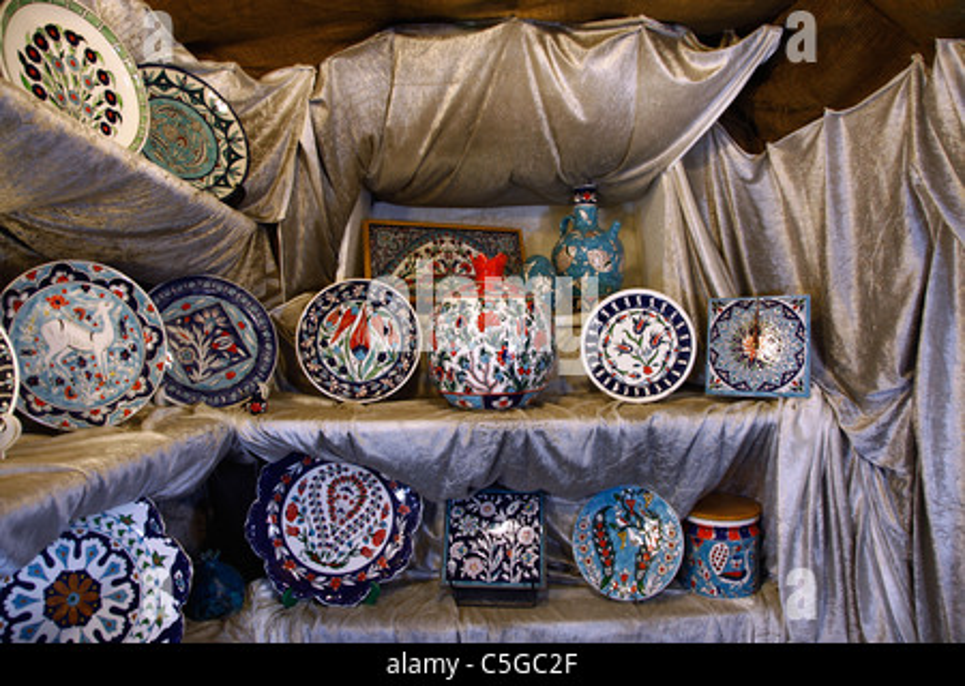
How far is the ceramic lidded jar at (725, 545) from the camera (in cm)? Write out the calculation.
Opposite edges: (719, 492), (719, 599)
Physical size ≈ 23.0 cm
Size in pixels = 599 - 492 = 107 px
Focal length ≈ 600 px
Depth = focal length · physical size / size in pixels = 600 · 23.0 / 107 = 129.0 cm
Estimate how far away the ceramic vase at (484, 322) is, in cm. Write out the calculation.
Opposite edges: (496, 255), (496, 410)
Physical size ≈ 32.3 cm
Size in pixels = 410 - 255 = 155 px
Depth = focal length · physical size / size in pixels = 600 · 32.3 / 155 = 125.0 cm
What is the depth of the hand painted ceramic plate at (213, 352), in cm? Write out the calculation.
Opposite edges: (213, 276), (213, 407)
Physical size ≈ 29.5 cm
Size in pixels = 407 - 276 = 131 px
Depth = focal length · physical size / size in pixels = 600 · 29.5 / 131 = 135.1 cm
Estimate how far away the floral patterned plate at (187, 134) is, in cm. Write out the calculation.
Opposite edges: (137, 65), (238, 203)
Physical size ≈ 36.6 cm
Size in pixels = √((238 - 137)² + (203 - 65)²) = 171 px
Depth = focal length · physical size / size in pixels = 600 · 36.6 / 171 = 128.4 cm
